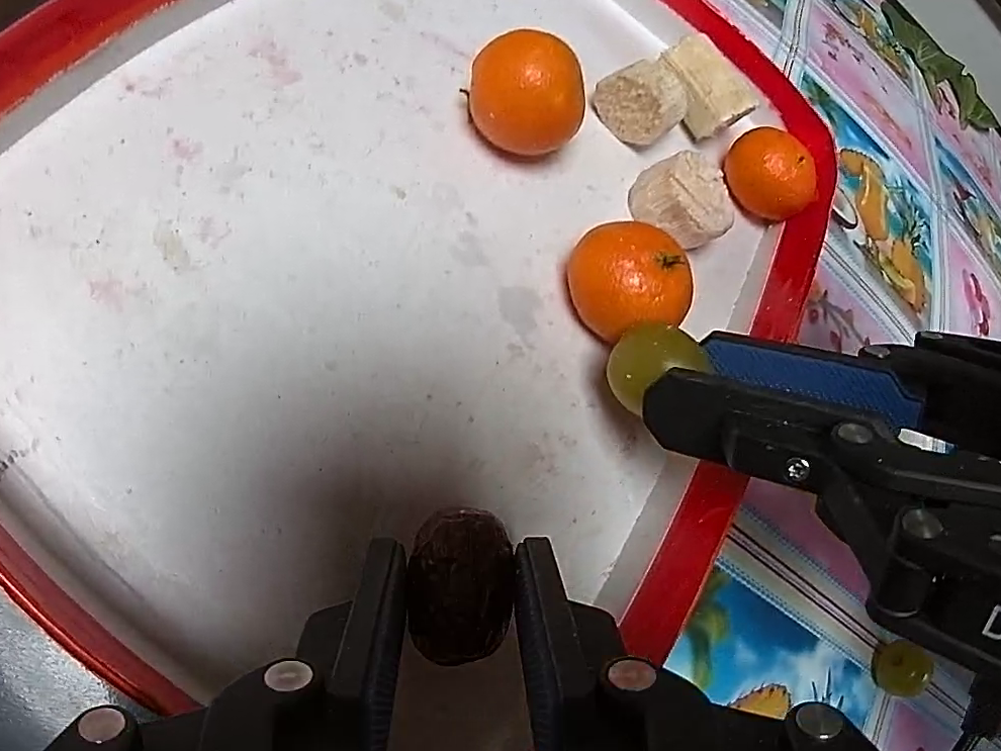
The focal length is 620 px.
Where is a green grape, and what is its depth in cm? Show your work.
Location: (653, 347)
Opposite edges: (610, 386), (690, 336)
Apparent size = √((690 - 610)² + (386 - 336)²) = 94 px
Actual size ≈ 2.3 cm
Distance from the camera = focal length · actual size / apparent size = 620 · 2.3 / 94 = 15.2 cm
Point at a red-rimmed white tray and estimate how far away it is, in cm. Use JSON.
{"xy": [187, 291], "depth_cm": 13.1}
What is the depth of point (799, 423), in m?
0.107
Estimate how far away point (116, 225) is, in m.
0.129
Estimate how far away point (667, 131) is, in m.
0.190
